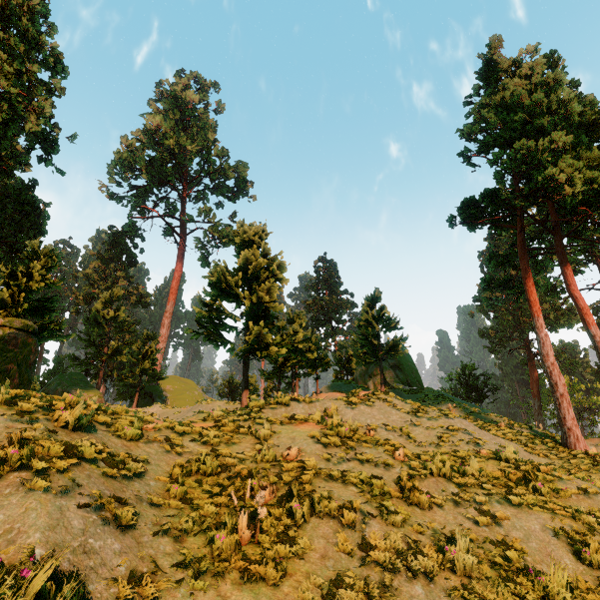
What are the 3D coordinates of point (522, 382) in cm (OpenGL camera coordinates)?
(4931, -1837, -7231)

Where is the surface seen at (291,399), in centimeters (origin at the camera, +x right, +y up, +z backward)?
(-39, -400, -1288)

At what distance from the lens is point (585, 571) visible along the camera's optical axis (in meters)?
5.89

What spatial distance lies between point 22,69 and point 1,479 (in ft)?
92.8

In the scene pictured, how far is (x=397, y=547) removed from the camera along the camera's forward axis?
5275mm

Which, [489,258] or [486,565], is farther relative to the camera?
[489,258]

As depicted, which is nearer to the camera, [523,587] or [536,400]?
[523,587]

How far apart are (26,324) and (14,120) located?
62.6ft

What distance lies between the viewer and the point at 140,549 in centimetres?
429

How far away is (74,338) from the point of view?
74.0m

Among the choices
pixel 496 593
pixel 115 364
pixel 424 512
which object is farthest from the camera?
pixel 115 364

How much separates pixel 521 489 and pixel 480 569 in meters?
4.29

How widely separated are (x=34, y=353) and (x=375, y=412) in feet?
42.1

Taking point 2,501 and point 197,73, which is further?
point 197,73

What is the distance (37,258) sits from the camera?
41.4ft

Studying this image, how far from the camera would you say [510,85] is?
18.1 metres

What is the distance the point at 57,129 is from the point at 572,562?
32904 millimetres

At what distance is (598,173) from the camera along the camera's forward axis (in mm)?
15764

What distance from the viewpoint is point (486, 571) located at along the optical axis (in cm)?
524

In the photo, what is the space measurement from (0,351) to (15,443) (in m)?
7.29

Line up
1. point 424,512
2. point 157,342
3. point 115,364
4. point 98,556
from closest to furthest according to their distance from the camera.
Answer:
1. point 98,556
2. point 424,512
3. point 157,342
4. point 115,364

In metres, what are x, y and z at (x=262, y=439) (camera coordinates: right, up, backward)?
(-1.09, -3.92, -9.03)

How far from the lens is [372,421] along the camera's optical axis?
12.3 m
